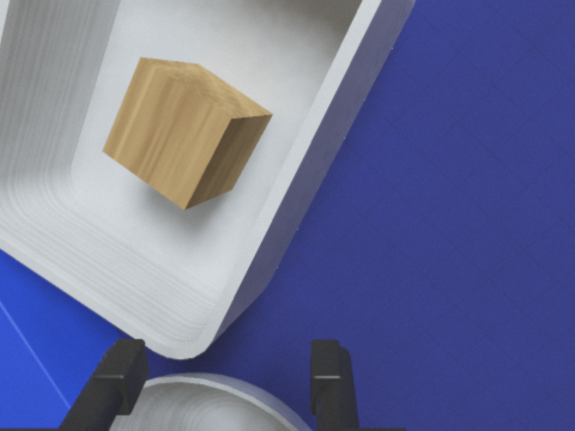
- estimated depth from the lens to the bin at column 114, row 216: 27.6 centimetres
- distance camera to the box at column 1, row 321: 25.4 centimetres
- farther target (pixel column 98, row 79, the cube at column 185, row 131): pixel column 98, row 79
